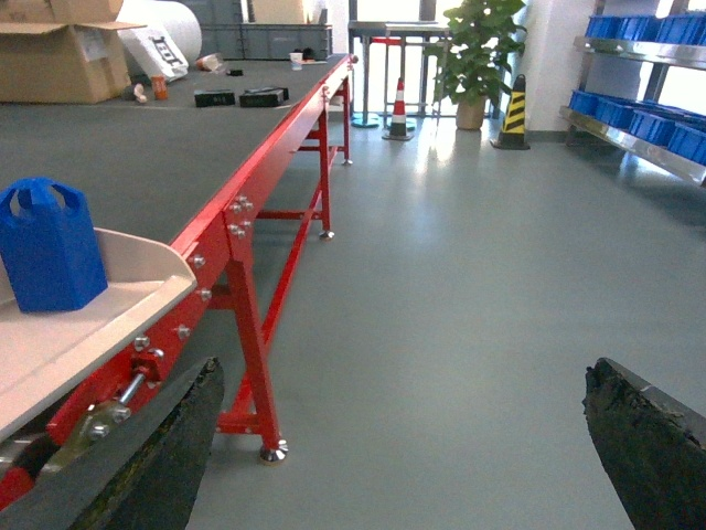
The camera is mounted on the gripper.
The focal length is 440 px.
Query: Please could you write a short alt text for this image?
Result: A gripper's view of an indoor work area with a red-framed conveyor and shelves of blue bins.
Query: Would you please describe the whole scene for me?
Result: This is an indoor work area with a smooth grey floor and a long conveyor on a red metal frame running along the left side. Cardboard boxes and assorted small items sit on the conveyor, and metal shelves on the right hold blue bins. In the background there are traffic cones, a potted plant and bright windows, while dark gripper fingers show at the lower edges.
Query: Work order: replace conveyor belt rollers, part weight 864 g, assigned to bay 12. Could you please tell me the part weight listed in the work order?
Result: The part weight listed is 864 g.
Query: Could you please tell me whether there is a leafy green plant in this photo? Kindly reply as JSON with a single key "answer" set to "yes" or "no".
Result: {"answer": "yes"}
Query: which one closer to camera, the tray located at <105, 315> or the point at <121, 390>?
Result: the tray located at <105, 315>
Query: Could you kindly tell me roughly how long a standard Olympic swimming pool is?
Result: 50 metres
